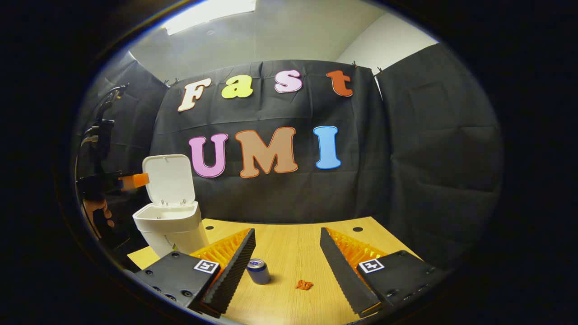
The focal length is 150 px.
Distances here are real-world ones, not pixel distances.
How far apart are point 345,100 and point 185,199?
1166 mm

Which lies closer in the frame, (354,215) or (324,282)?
(324,282)

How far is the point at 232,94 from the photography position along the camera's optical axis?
85.7 cm

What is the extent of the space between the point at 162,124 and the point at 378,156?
5.634ft

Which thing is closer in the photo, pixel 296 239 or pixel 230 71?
pixel 296 239

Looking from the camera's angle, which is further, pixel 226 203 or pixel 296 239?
pixel 226 203

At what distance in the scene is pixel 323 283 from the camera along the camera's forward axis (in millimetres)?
341

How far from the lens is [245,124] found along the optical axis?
871 millimetres

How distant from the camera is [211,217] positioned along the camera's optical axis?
929mm

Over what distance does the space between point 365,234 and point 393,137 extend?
32.90 inches

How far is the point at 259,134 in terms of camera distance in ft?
2.885

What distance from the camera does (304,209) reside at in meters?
0.929

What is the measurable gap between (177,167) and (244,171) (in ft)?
1.641

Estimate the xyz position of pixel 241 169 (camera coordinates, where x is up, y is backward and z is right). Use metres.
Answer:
(0.057, -0.895, -0.260)

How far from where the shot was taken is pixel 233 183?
0.902m

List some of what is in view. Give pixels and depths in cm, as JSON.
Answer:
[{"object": "white plastic bin", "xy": [169, 225], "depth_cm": 25.5}, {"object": "blue can", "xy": [258, 271], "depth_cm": 33.0}]

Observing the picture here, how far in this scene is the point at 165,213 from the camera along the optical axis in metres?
0.376

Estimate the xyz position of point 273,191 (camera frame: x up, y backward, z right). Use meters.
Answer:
(-0.101, -0.915, -0.064)
